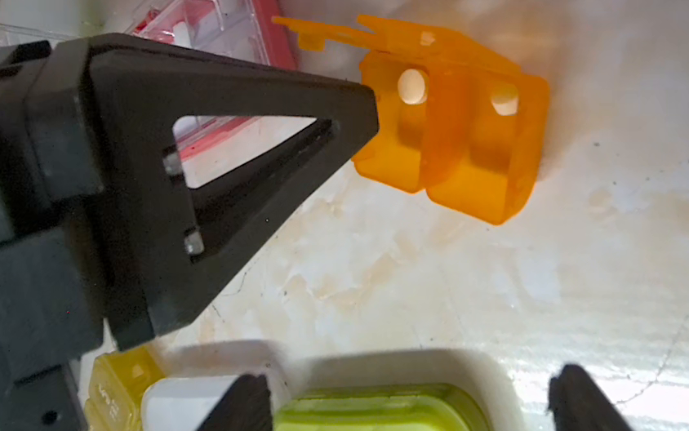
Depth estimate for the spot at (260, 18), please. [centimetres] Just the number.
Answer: 21.4
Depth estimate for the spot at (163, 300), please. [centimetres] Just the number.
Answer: 15.7
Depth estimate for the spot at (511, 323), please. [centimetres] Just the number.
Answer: 18.5
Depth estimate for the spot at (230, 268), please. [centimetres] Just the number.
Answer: 16.6
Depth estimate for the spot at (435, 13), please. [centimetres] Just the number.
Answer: 17.9
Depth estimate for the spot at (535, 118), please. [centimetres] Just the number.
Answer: 15.6
